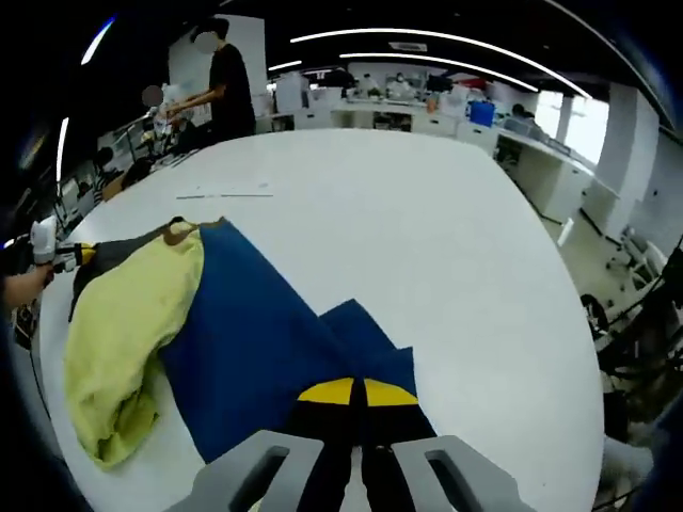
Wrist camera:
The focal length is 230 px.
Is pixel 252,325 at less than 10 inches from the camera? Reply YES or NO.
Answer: YES
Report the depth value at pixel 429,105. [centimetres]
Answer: Pixel 429,105 has a depth from the camera of 157.7 centimetres.
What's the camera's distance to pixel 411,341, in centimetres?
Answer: The distance between the lens and pixel 411,341 is 15.6 centimetres.
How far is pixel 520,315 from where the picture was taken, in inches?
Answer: In this image, the depth of pixel 520,315 is roughly 6.4 inches.
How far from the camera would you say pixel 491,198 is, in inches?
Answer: Along the camera's viewing axis, pixel 491,198 is 12.6 inches out.
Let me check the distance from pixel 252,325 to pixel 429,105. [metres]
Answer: A straight line from pixel 252,325 to pixel 429,105 would be 2.289 metres long.
